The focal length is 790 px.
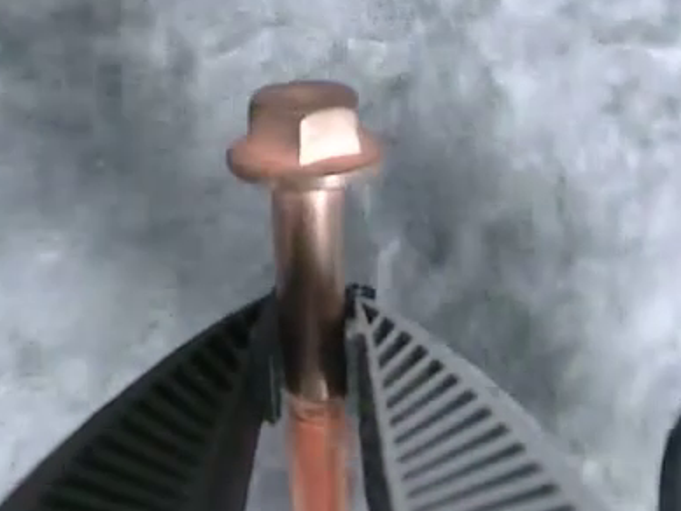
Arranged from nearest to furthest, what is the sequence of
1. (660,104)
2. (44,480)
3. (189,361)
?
(44,480), (189,361), (660,104)

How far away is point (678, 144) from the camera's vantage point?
16.6 cm

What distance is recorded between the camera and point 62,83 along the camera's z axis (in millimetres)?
158

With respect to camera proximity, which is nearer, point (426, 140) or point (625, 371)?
point (426, 140)

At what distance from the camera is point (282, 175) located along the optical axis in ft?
0.370

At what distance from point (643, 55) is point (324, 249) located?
85mm

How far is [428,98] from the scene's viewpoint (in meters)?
0.161

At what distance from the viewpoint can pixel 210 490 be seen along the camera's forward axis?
0.092 m

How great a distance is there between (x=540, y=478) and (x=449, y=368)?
0.023 meters

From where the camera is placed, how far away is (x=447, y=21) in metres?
0.155

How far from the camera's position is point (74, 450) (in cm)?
9.7

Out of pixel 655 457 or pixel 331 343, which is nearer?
pixel 331 343

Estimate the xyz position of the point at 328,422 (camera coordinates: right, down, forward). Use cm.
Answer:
(-0.2, 2.5, 11.8)

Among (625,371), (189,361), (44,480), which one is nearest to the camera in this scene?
(44,480)

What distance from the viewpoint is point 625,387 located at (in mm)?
188

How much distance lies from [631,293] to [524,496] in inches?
4.05

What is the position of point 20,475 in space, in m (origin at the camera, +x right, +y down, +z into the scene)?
(-0.078, 0.053, 0.194)

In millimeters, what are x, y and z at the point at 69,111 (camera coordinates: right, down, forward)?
(-56, -30, 161)

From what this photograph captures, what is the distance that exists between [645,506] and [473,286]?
7.5 centimetres

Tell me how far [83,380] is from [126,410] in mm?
88

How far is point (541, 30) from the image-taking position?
156 mm

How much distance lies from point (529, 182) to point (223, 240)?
6.7cm

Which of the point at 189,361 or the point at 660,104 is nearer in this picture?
the point at 189,361
